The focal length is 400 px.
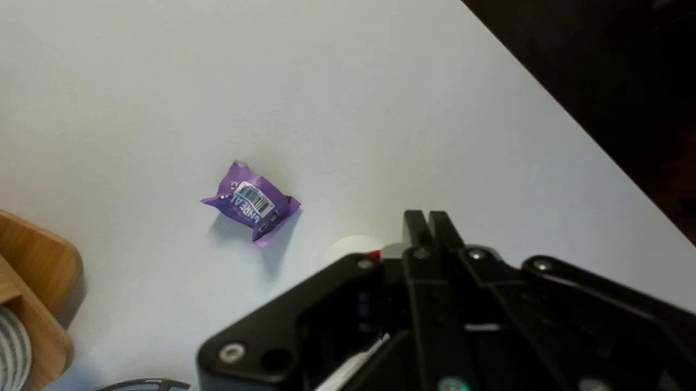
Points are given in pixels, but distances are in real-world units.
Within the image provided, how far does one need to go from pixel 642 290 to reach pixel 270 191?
0.354 m

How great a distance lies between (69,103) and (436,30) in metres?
0.293

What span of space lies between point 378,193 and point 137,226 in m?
0.193

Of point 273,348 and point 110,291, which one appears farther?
point 110,291

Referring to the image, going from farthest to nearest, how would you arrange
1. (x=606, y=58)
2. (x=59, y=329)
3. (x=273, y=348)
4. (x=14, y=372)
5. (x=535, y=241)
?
(x=606, y=58) → (x=535, y=241) → (x=59, y=329) → (x=14, y=372) → (x=273, y=348)

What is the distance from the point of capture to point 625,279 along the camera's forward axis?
371 millimetres

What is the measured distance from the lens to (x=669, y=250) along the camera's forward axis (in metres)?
0.376

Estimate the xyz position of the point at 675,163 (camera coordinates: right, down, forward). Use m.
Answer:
(0.886, -0.094, 1.091)

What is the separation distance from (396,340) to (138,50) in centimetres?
30.9

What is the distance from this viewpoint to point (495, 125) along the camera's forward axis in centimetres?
34.6

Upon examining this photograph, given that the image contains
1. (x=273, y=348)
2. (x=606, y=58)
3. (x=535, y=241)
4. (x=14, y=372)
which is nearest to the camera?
(x=273, y=348)

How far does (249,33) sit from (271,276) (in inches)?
7.66

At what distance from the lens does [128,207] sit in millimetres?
310

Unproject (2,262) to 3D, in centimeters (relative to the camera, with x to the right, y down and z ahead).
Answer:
(-23.7, 4.4, 27.2)

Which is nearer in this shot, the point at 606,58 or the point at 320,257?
the point at 320,257

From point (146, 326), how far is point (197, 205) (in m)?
0.104

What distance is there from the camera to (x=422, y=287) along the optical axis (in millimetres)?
103

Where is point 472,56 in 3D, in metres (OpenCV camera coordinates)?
(0.103, -0.120, 0.339)

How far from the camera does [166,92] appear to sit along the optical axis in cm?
30.8

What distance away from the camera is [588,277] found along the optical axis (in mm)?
114

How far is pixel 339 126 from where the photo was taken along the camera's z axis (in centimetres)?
32.8

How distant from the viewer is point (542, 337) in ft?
0.274
